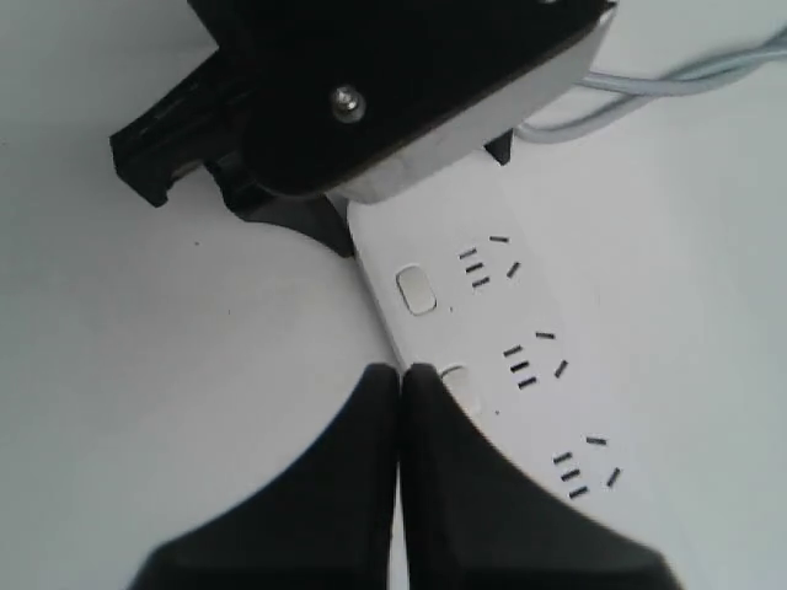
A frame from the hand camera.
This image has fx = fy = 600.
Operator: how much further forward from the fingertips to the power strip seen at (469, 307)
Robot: Approximately 4.5 inches
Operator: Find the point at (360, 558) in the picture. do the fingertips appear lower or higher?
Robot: Higher
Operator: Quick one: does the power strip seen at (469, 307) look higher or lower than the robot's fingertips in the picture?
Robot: Higher
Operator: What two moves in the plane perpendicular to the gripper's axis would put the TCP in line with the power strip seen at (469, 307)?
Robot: Right: 1.2 inches, then down: 0.9 inches
